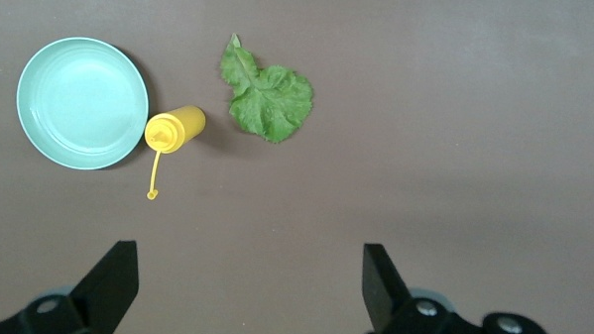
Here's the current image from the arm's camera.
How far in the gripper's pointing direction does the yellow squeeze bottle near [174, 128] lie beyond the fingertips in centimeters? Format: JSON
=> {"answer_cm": 28.1}
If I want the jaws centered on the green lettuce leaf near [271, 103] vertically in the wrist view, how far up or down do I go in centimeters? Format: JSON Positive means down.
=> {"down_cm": -2.5}
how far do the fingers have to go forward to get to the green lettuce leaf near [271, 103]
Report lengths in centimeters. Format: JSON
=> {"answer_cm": 41.5}
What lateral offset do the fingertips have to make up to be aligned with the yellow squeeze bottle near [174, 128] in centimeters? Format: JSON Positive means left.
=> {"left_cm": 10.7}
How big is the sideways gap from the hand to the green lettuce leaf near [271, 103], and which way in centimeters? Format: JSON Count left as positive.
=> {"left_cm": -0.3}
